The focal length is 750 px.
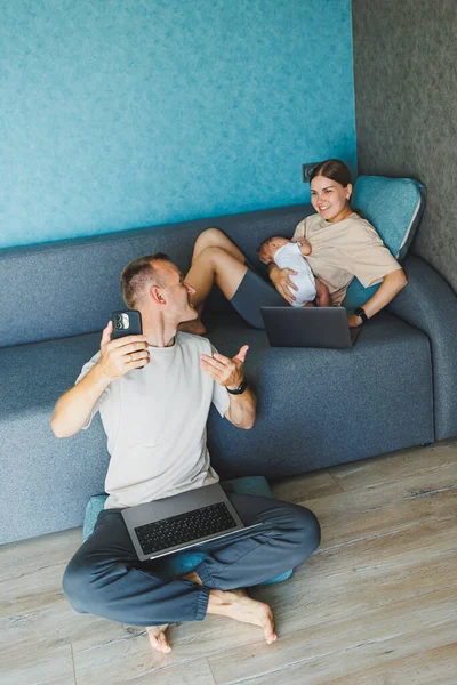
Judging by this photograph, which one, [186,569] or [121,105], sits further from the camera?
[121,105]

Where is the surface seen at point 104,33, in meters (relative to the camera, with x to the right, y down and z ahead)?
(-0.50, -1.24, 2.98)

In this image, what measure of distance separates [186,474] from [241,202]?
162 centimetres

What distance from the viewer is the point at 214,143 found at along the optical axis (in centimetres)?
322

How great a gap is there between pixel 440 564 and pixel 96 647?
942 millimetres

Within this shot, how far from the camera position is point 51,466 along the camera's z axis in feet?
7.52

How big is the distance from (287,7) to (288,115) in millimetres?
439

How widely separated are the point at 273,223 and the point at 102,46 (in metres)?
0.99

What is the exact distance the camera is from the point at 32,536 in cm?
235

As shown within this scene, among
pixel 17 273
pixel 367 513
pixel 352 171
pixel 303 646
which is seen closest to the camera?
pixel 303 646

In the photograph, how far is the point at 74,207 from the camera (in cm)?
313

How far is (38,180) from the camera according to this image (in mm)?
3062

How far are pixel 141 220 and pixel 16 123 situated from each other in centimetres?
63

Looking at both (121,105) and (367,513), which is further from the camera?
(121,105)

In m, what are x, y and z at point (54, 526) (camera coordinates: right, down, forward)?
(-0.55, 0.58, 2.35)

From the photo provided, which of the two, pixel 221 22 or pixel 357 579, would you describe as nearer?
pixel 357 579

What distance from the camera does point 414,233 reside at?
2725 millimetres

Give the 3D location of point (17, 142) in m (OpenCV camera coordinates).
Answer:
(-0.85, -0.81, 3.00)

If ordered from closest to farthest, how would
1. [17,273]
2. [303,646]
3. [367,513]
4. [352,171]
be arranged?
[303,646] → [367,513] → [17,273] → [352,171]

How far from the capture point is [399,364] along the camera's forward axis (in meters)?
2.51

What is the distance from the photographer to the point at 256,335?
8.92 ft

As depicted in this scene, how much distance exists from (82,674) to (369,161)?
237 cm

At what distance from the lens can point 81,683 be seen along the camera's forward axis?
179cm
